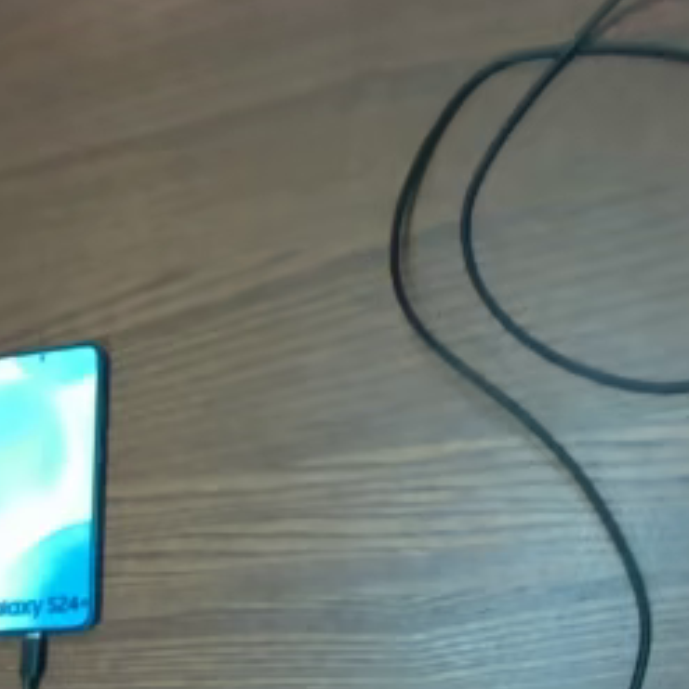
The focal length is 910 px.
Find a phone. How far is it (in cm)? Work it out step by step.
Location: (40, 525)
Edge pixels: (35, 631), (47, 349)
Span in pixels = sqrt((47 - 35)^2 + (631 - 349)^2) = 282 px
True span ≈ 15.7 cm
Distance from the camera = focal length * true span / span in pixels = 910 * 15.7 / 282 = 50.7 cm
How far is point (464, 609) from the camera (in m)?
0.432
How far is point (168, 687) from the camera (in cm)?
46.1
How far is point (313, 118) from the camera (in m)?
0.512
